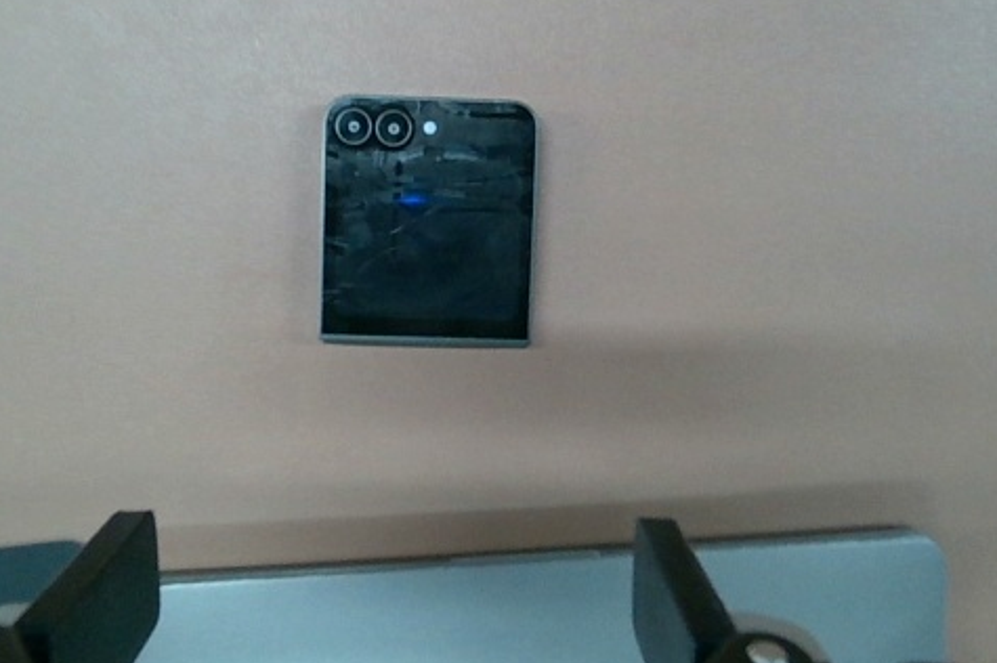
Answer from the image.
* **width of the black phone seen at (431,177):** 2.8 inches
